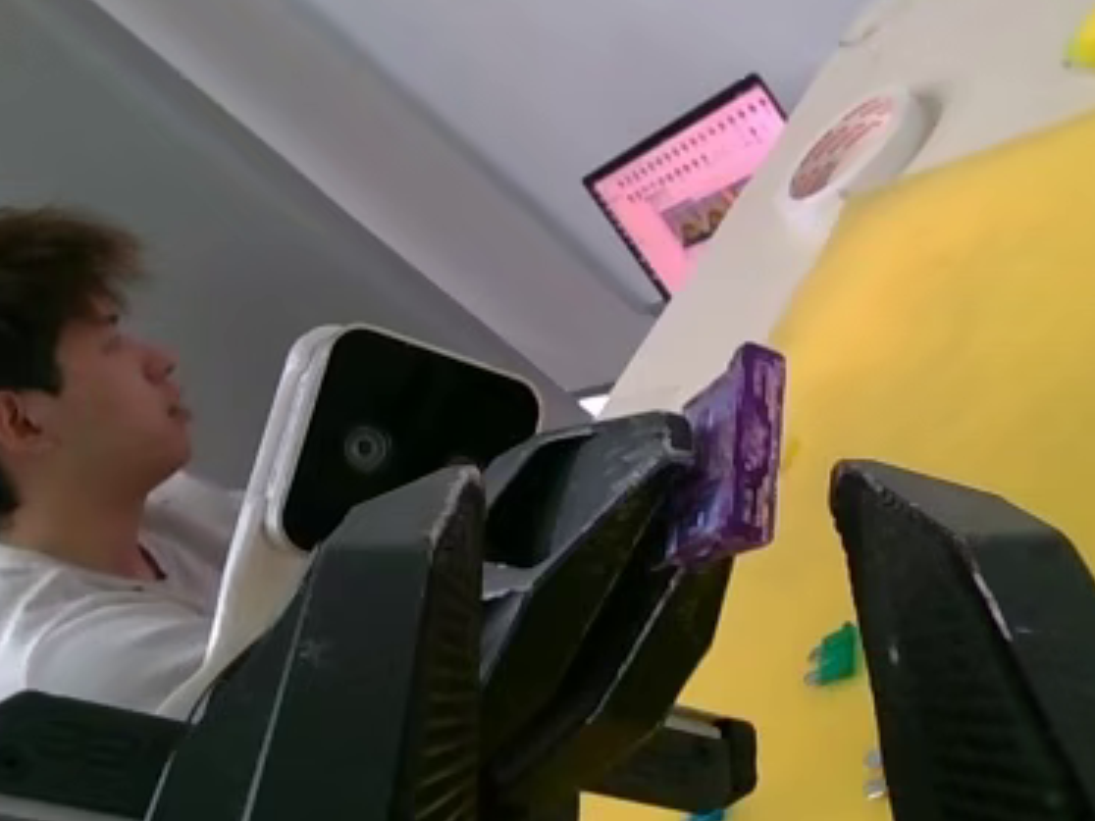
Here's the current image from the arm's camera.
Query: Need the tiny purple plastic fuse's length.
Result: I'd put the tiny purple plastic fuse at 0.019 metres.
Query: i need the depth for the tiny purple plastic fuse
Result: I'd say 0.106 metres.
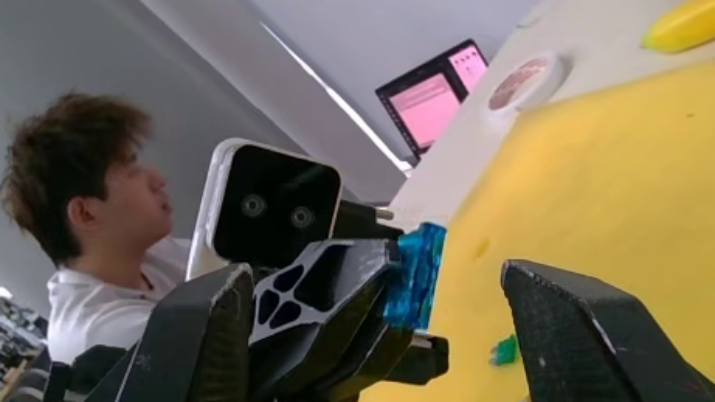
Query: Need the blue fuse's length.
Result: I'd put the blue fuse at 0.020 metres.
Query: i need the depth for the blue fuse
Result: I'd say 0.116 metres.
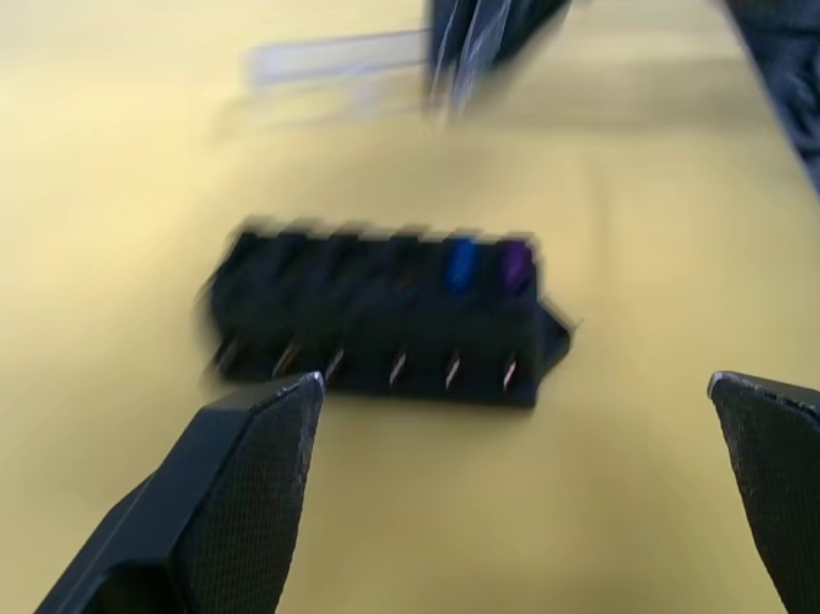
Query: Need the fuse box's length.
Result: I'd put the fuse box at 0.102 metres.
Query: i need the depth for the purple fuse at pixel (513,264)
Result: I'd say 0.151 metres.
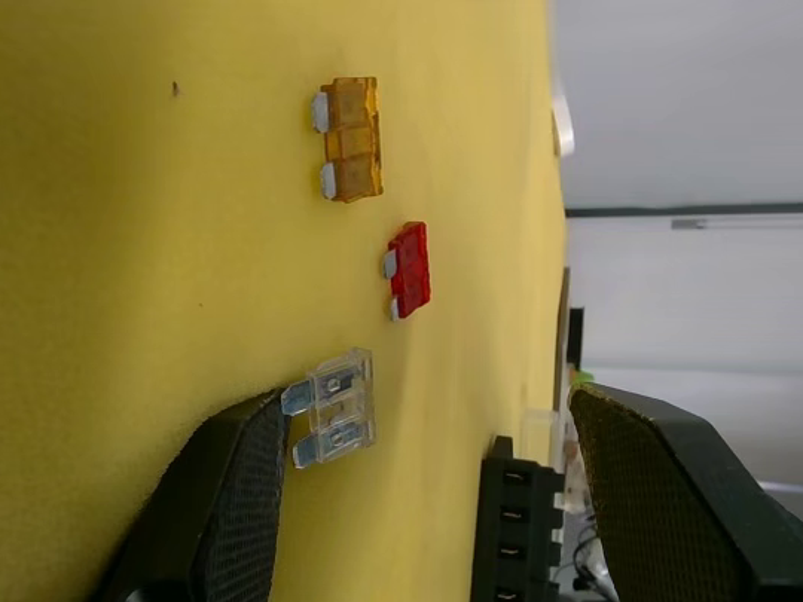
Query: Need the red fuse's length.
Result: I'd put the red fuse at 0.020 metres.
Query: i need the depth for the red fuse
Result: I'd say 0.130 metres.
